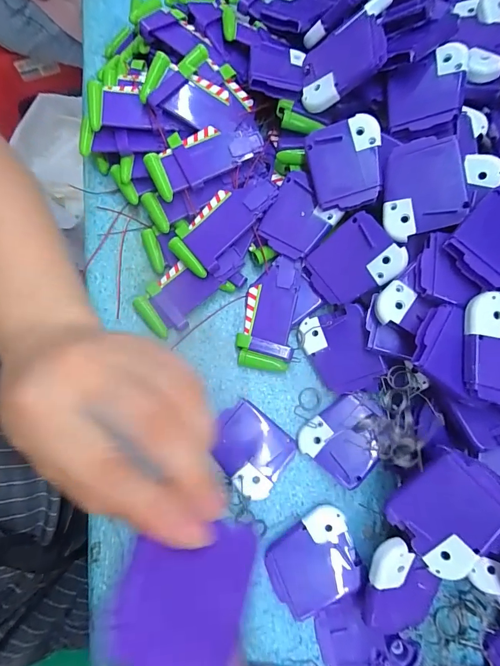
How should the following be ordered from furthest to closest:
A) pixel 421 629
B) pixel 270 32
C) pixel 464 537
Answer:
1. pixel 270 32
2. pixel 421 629
3. pixel 464 537

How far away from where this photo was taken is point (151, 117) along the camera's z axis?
28.7 cm

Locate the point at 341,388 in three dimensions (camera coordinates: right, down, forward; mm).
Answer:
(68, 41, 270)

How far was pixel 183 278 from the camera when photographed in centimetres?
28.7

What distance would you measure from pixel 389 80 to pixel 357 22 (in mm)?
54

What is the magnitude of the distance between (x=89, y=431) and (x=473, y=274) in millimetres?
223

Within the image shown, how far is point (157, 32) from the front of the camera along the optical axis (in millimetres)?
294

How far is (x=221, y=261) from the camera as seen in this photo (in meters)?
0.280

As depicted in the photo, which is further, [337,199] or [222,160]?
[222,160]

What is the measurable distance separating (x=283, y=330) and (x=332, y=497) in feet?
0.419

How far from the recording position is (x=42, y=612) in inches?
13.37

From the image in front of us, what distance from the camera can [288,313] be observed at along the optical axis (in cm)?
27.6

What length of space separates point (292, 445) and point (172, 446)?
0.503 ft

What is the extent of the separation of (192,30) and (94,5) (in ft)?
0.485

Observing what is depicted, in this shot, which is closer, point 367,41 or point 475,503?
point 475,503

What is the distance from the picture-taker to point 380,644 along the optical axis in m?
0.237

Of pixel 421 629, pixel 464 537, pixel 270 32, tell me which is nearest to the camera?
pixel 464 537

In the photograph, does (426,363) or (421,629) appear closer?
(426,363)

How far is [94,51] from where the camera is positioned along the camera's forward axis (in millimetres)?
354

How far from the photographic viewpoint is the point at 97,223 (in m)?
0.311

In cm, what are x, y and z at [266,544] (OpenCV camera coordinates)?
(1.1, 14.8, 25.4)

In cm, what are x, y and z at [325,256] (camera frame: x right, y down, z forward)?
(5.6, -5.7, 27.0)

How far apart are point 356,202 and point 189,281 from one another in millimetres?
138
